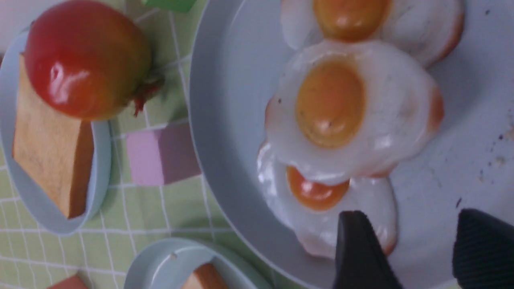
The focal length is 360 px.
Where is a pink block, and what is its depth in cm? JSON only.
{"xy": [159, 147], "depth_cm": 23.4}
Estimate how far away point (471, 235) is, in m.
0.100
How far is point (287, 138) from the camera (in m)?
0.200
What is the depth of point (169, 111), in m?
0.275
